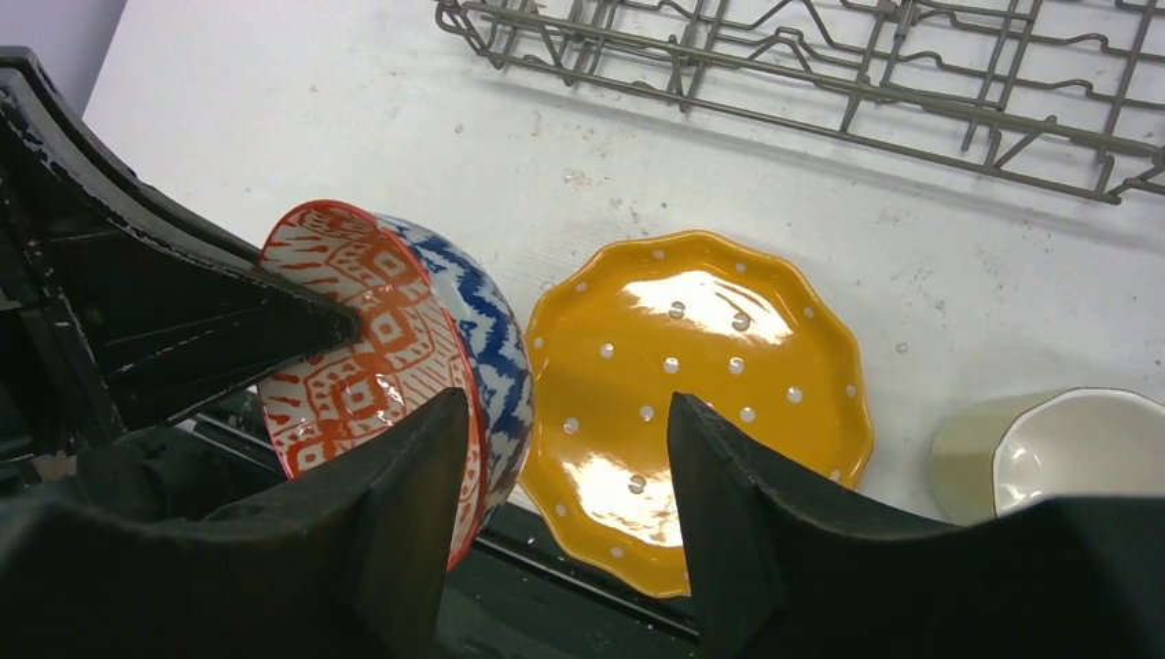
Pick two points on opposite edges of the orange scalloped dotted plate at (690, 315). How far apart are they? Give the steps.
Actual span ~ 19.1 cm
Edge pixels: (530, 493), (825, 306)
Span in pixels = sqrt((825 - 530)**2 + (493 - 306)**2) = 349 px
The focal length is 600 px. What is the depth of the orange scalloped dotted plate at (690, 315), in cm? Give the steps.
Depth = focal length * actual span / span in pixels = 600 * 19.1 / 349 = 32.8 cm
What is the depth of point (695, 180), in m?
0.400
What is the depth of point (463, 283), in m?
0.156
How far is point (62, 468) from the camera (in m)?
0.155
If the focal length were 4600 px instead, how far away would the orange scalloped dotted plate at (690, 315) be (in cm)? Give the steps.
Depth = focal length * actual span / span in pixels = 4600 * 19.1 / 349 = 251.7 cm
